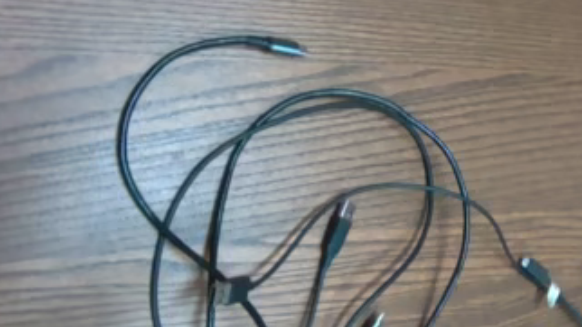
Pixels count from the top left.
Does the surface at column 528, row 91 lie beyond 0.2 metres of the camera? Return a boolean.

True

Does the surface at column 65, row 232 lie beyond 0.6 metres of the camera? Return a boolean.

False

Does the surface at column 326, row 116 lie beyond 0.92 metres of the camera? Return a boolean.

False

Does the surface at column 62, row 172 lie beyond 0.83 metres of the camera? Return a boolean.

False

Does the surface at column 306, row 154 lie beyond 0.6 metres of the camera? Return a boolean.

False

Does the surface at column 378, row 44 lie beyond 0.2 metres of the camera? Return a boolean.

True

